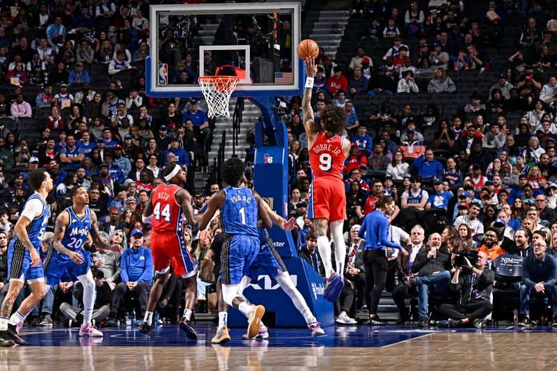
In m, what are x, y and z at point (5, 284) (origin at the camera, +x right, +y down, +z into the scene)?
(-4.73, 1.71, 15.43)

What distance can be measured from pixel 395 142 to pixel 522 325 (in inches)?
270

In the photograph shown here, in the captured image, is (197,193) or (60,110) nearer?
(197,193)

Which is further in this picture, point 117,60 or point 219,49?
point 117,60

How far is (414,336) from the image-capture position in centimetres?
1135

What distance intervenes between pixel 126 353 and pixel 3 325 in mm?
2028

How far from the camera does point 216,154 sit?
831 inches

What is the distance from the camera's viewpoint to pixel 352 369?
741 centimetres

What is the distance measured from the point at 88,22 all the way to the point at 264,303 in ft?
48.2

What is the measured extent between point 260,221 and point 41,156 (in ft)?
35.3

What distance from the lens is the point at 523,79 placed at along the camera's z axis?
20.7 meters

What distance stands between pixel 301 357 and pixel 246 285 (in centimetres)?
357

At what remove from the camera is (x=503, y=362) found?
8039 mm

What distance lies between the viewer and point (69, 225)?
11227 millimetres

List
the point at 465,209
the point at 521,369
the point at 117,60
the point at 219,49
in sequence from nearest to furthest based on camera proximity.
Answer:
the point at 521,369, the point at 219,49, the point at 465,209, the point at 117,60

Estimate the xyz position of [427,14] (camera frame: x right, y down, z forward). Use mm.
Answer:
(3943, -4525, 23656)

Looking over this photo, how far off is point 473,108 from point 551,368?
1334 centimetres

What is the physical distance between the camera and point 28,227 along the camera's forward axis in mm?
10805

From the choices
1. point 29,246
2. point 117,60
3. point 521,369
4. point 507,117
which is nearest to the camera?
point 521,369

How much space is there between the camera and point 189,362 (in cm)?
818

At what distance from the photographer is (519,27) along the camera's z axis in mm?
22969

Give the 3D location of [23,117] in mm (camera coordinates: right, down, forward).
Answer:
(-6317, -1672, 22078)

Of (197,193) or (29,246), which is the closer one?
(29,246)
